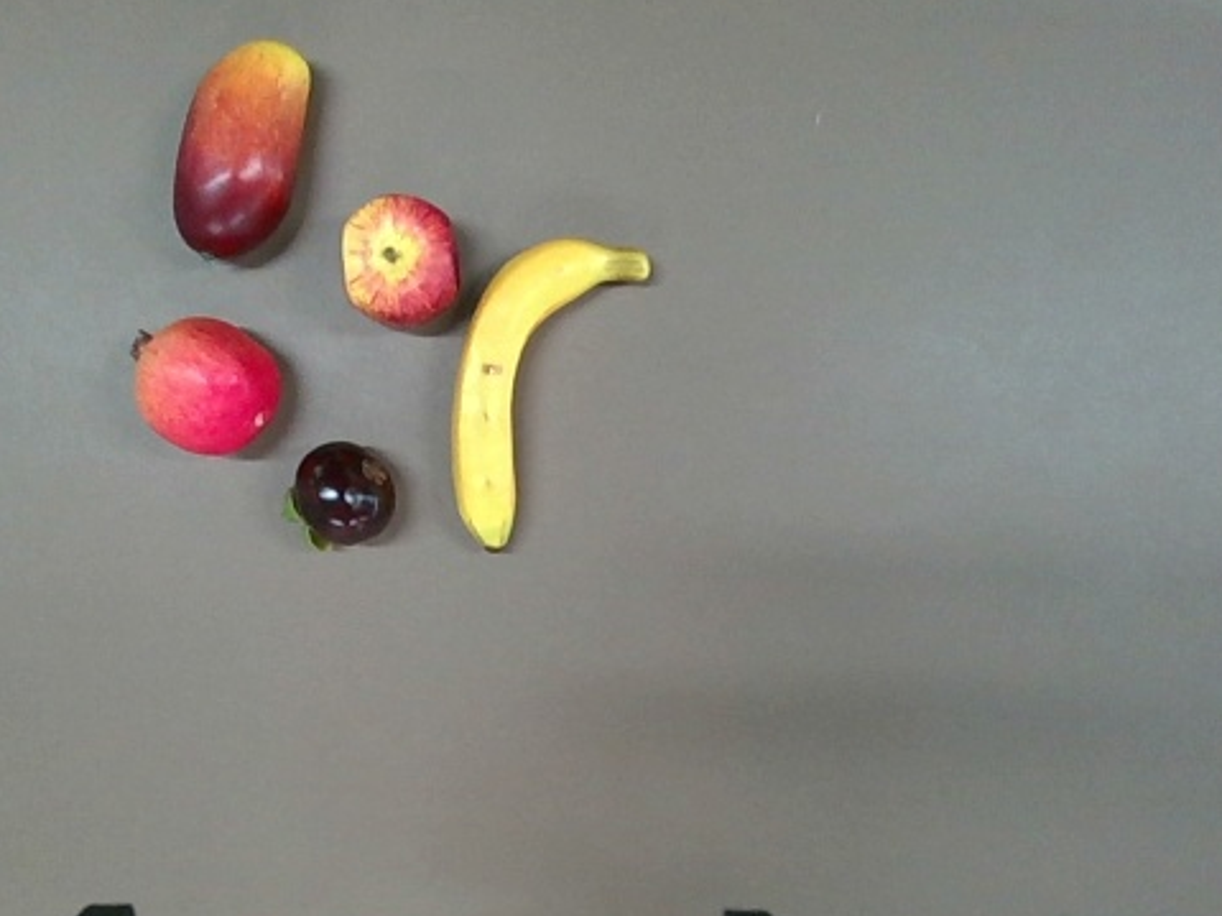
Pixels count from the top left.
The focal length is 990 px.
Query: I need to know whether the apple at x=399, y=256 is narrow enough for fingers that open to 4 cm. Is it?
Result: no
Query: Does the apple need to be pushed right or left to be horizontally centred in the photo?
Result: right
